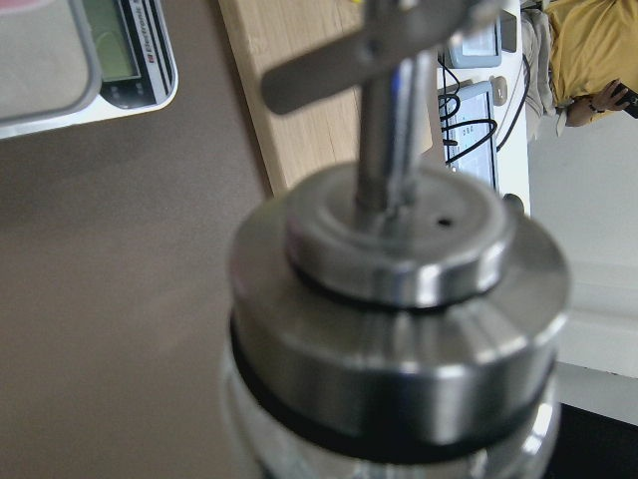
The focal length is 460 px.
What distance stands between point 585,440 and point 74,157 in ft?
2.167

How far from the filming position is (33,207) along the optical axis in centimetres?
22.9

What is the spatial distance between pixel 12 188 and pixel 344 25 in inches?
10.90

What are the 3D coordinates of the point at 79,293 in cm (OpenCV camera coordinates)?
(-13.0, 3.0, 24.9)

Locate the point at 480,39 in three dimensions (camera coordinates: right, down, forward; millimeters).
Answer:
(285, -352, 816)

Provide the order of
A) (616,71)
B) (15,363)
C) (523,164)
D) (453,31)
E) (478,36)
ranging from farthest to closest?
1. (616,71)
2. (523,164)
3. (478,36)
4. (15,363)
5. (453,31)

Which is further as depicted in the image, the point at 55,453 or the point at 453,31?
the point at 55,453

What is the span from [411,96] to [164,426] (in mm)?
262

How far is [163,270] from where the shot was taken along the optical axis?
11.33 inches

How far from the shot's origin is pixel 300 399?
0.508 ft

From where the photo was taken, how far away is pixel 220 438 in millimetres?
335

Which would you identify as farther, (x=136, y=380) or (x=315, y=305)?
(x=136, y=380)

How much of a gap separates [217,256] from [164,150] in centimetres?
8.0

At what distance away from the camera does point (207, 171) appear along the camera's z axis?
30.8 centimetres

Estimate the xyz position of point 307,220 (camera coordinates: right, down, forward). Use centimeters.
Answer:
(-0.4, -0.6, 16.3)

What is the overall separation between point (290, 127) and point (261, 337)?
21.9cm

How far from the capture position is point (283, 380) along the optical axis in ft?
0.510

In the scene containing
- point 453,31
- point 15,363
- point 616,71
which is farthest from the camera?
point 616,71

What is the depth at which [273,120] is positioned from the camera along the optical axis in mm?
329

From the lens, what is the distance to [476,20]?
11.8cm

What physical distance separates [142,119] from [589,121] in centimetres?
215.7

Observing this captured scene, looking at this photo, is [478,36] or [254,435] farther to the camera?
[478,36]

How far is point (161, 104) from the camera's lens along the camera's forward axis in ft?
0.835
